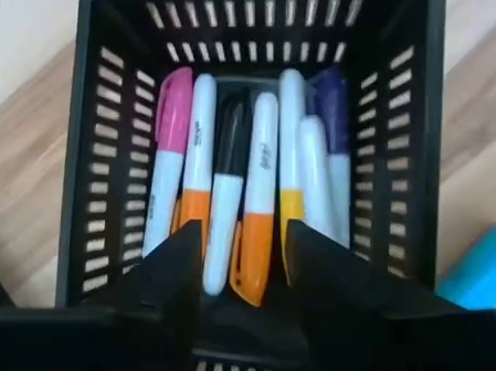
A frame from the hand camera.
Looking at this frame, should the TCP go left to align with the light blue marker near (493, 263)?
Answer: No.
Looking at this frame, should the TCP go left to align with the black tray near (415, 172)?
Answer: No.
